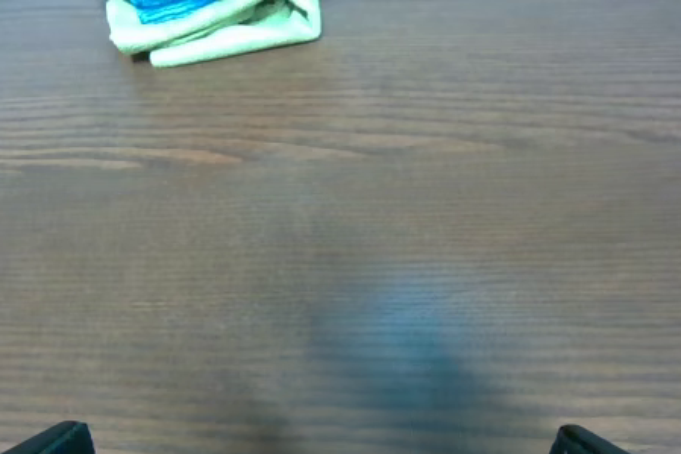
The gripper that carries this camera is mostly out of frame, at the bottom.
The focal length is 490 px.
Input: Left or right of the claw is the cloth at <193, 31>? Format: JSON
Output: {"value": "left"}
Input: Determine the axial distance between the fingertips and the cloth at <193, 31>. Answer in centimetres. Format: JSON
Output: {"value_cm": 32.0}
